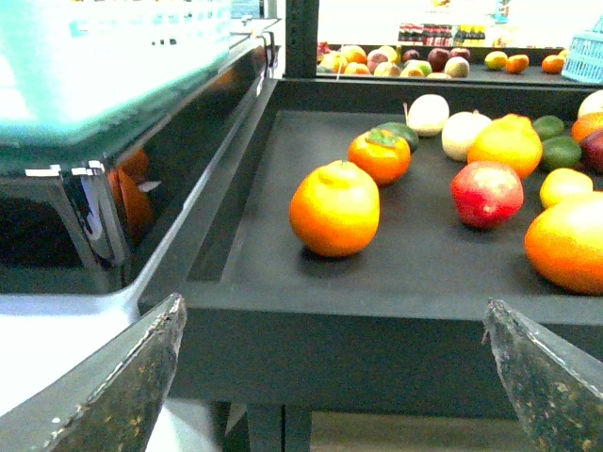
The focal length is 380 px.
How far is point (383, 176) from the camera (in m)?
0.514
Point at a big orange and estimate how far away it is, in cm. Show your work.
Pixel: (334, 207)
Edges: (304, 243), (370, 177)
Span in the image = sqrt((370 - 304)^2 + (243 - 177)^2) = 93 px
True span ≈ 9.2 cm
Depth = focal length * true span / span in the image = 380 * 9.2 / 93 = 37.6 cm
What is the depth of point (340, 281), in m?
0.347
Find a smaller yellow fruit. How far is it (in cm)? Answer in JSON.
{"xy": [563, 183], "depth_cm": 44.7}
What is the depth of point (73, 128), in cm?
20.6
